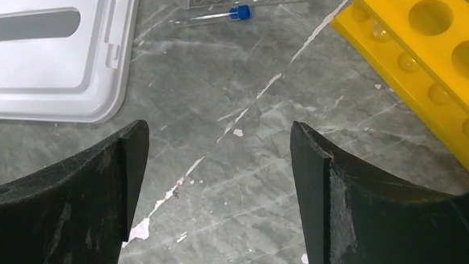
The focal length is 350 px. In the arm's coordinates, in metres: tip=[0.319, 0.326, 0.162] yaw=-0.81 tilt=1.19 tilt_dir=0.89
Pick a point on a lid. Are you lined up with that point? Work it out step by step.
Lid: pixel (34, 63)
Where the gripper would land if lowered straight down: (284, 161)
Offset right in the picture: about -0.276 m
Offset up in the picture: about 0.115 m
Picture right, in the arm's axes = (cos(yaw), sin(yaw)) = (cos(-0.81), sin(-0.81)) = (0.689, -0.724)
Picture up, in the arm's axes = (-sin(yaw), cos(yaw)) = (0.724, 0.689)
Move = offset right * picture right + offset up * picture up = -0.276 * (0.689, -0.724) + 0.115 * (0.724, 0.689) = (-0.107, 0.279) m
New position = tip + move = (0.319, 0.326) + (-0.107, 0.279) = (0.212, 0.605) m
Distance to move = sqrt((-0.107)^2 + 0.279^2) = 0.299 m
Lined up (within 0.02 m)? 0.299 >= 0.02, so no
